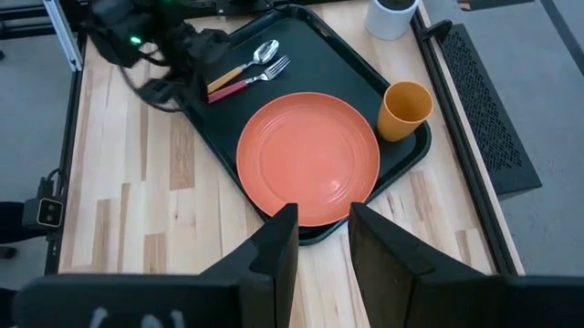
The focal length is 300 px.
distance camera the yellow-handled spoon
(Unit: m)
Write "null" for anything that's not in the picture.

I'd estimate 0.631 m.

